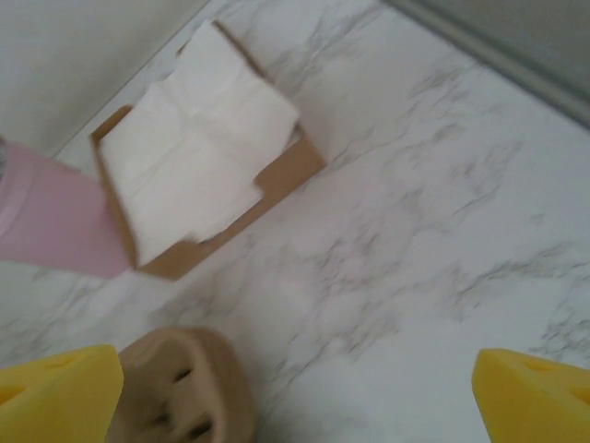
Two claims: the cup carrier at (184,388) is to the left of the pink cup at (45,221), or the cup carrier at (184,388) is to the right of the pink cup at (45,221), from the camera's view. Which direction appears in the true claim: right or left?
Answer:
Right
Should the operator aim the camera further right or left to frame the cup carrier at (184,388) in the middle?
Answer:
Left
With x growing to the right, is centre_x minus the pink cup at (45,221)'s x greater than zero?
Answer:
Yes
